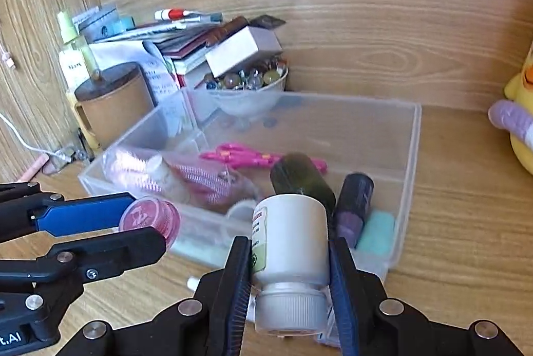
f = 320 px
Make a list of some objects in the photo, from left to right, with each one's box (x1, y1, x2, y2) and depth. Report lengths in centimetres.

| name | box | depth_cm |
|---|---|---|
| brown cylindrical container | [74, 63, 154, 148] | 31.8 |
| clear plastic box | [80, 88, 421, 278] | 28.3 |
| pink scissors | [200, 143, 327, 174] | 32.8 |
| white small box | [205, 27, 281, 77] | 35.1 |
| dark green bottle | [270, 153, 336, 221] | 24.9 |
| dark purple bottle | [334, 173, 374, 248] | 23.6 |

